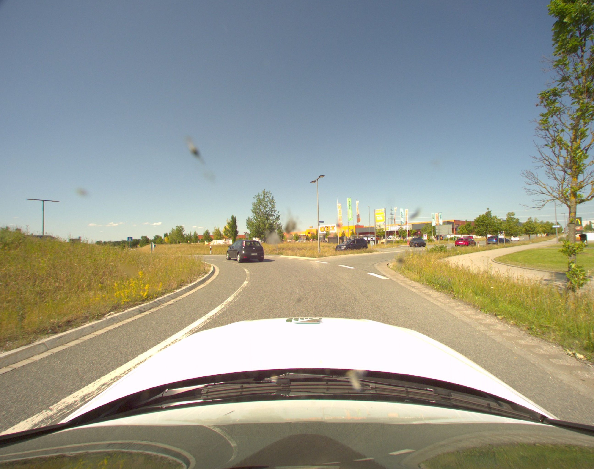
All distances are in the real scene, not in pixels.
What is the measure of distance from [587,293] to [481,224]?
3080 centimetres

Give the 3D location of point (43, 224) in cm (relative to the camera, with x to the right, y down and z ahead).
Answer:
(-3111, -103, 2684)

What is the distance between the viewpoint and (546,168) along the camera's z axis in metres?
4.04

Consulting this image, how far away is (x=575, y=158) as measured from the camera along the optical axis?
405 cm

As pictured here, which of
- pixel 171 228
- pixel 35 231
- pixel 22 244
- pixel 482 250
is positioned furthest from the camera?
pixel 171 228

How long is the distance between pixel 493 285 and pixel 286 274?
6.47 meters

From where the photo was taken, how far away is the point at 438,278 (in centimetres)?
659

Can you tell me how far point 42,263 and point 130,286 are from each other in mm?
3670

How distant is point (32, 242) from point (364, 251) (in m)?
22.6

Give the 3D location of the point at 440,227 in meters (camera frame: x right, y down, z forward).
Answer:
(30.79, -1.15, 49.09)

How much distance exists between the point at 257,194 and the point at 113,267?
1384 inches

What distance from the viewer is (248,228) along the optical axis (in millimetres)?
44444

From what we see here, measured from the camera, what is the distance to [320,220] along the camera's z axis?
20442 mm

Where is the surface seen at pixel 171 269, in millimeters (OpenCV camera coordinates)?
(-5319, 1470, 9139)

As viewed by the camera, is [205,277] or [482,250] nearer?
[205,277]

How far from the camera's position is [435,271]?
7.84 meters

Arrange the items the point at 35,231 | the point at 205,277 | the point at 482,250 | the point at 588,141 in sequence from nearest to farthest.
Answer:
the point at 588,141
the point at 205,277
the point at 35,231
the point at 482,250

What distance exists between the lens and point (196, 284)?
695cm

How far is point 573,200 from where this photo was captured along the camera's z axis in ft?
13.4

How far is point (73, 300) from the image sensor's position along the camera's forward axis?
15.0 feet

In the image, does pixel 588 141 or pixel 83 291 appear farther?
pixel 83 291

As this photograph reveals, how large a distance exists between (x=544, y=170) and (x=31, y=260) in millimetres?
13833

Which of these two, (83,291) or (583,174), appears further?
(83,291)
